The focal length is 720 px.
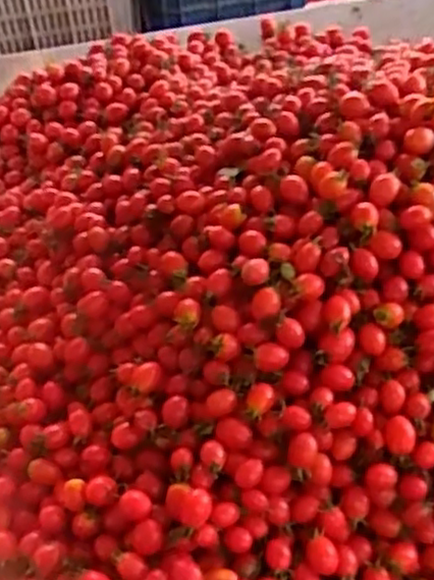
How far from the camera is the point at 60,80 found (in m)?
1.053

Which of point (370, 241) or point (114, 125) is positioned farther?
point (114, 125)

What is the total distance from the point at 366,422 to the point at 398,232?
6.99 inches

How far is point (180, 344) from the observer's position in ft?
2.139

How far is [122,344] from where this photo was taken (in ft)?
2.303

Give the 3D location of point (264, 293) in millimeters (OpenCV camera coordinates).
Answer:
(41, 3, 635)

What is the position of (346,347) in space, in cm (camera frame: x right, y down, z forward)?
(11.2, 5.0, 62.9)

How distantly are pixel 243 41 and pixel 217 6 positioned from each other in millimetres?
394

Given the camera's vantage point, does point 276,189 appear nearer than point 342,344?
No

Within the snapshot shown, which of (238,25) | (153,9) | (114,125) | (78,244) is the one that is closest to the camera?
(78,244)

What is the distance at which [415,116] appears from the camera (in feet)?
2.285

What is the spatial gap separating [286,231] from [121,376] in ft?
0.658

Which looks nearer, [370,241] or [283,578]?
[283,578]

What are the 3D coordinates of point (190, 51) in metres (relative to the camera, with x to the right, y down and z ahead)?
(-0.042, -0.361, 1.143)

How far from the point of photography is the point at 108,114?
0.995 m

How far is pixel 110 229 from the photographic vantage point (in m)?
0.780

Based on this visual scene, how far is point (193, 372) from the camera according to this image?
2.098 feet

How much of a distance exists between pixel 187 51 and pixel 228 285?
0.605 meters

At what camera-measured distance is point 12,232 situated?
0.884 m

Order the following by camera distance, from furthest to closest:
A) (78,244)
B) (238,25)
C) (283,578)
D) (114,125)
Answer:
1. (238,25)
2. (114,125)
3. (78,244)
4. (283,578)

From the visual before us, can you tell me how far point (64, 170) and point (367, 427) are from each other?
20.57 inches

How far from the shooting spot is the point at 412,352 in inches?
25.22
